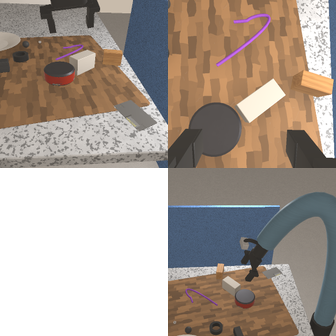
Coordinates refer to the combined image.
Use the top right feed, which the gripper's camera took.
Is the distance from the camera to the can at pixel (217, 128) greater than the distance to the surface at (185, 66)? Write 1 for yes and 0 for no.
0
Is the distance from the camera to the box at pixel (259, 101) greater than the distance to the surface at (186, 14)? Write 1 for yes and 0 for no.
0
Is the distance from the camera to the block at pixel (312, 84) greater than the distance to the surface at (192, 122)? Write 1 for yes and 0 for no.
1
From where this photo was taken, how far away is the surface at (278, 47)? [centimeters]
32.9
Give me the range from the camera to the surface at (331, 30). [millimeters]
911
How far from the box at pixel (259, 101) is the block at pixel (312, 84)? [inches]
4.1
